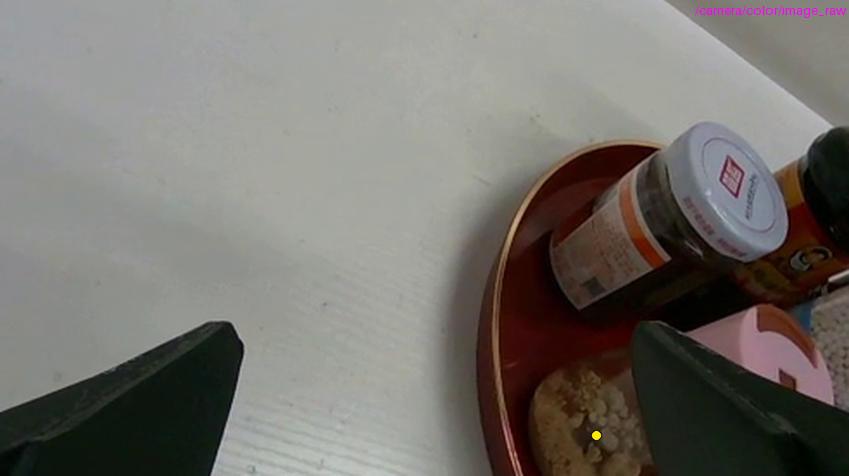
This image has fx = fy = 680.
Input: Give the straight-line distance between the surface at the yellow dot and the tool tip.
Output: about 5.8 inches
